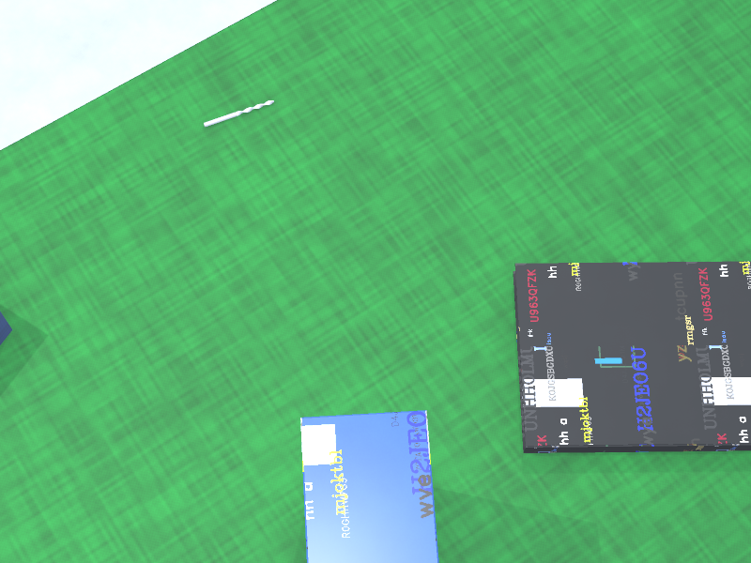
**distance from camera to the surface at <11, 8>? Round it.**
2.10 m

**Guess how far the surface at <594, 358> is from the lens. Round it.**
0.91 m

**Guess how far the surface at <81, 108> is from the lens. Round it.**
1.00 m

**Find the distance between the surface at <633, 389> and the camera. Round it.**
0.90 m

**Tell me the distance between the camera and the surface at <638, 401>. Round it.**
0.90 m

**From the camera, how far is the surface at <704, 287>? Round it.**
0.93 m

**How far apart, point to point, are the surface at <704, 287> and the surface at <717, 298>? Round it.**
0.01 m

